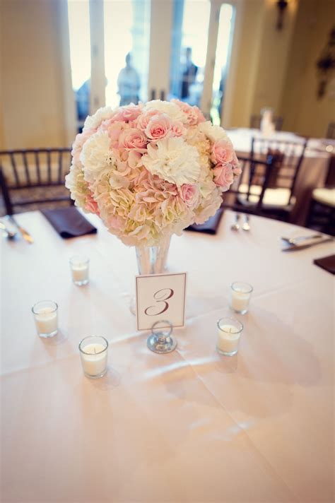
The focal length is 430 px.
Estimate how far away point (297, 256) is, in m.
1.106
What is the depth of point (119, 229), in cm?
66.4
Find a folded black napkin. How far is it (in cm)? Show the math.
Location: (68, 222)
Endpoints: (41, 211), (95, 232)
Size in the image = √((95 − 41)² + (232 − 211)²) = 58 px
Actual size ≈ 16.2 cm
Depth = focal length × actual size / size in the image = 430 × 16.2 / 58 = 120.1 cm
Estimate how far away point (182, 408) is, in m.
0.659
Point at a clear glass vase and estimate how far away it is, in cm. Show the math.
Location: (151, 261)
Endpoints: (130, 311), (168, 234)
Size in the image = √((168 − 130)² + (311 − 234)²) = 86 px
Actual size ≈ 15.8 cm
Depth = focal length × actual size / size in the image = 430 × 15.8 / 86 = 79.0 cm
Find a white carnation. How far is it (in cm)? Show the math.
Location: (173, 161)
Endpoints: (148, 152), (199, 170)
Size in the image = √((199 − 148)² + (170 − 152)²) = 54 px
Actual size ≈ 7.9 cm
Depth = focal length × actual size / size in the image = 430 × 7.9 / 54 = 62.9 cm
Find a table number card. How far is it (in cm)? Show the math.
Location: (160, 299)
Endpoints: (140, 329), (179, 273)
Size in the image = √((179 − 140)² + (329 − 273)²) = 68 px
Actual size ≈ 11.9 cm
Depth = focal length × actual size / size in the image = 430 × 11.9 / 68 = 75.2 cm
